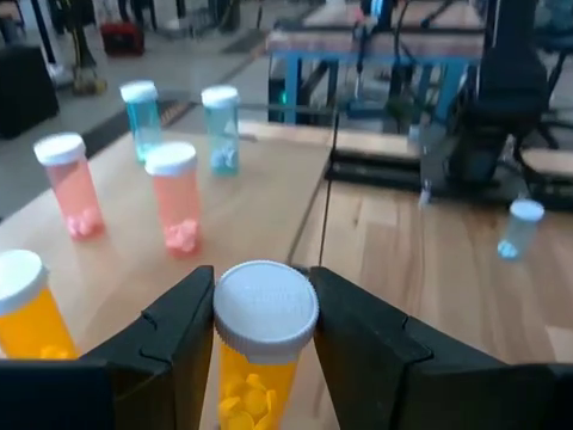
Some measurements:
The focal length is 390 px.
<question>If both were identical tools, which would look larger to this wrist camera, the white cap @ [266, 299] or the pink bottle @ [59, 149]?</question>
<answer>the white cap</answer>
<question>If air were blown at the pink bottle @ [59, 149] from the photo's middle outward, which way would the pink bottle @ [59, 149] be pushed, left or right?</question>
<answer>left</answer>
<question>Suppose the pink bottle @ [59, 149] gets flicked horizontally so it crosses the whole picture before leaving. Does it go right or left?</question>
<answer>right</answer>
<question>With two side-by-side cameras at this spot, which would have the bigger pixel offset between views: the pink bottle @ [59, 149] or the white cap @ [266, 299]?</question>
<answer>the white cap</answer>
